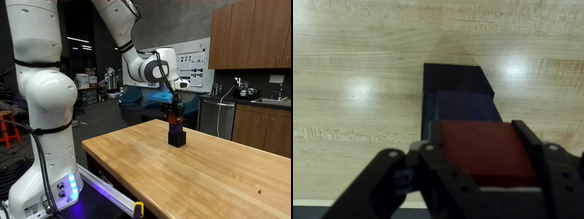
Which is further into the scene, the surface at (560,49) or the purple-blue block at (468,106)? The surface at (560,49) is further away.
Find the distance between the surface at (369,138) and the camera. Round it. The camera is 13 in from the surface at (369,138).
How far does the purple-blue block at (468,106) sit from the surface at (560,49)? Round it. 6 in or so.
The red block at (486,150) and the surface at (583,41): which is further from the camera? The surface at (583,41) is more distant.
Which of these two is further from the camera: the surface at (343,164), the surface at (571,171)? The surface at (343,164) lies farther out.
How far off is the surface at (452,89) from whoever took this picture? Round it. 8 in.
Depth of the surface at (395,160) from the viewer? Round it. Looks like 4 in.
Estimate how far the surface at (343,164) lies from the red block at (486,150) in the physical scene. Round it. Roughly 11 in in a straight line.
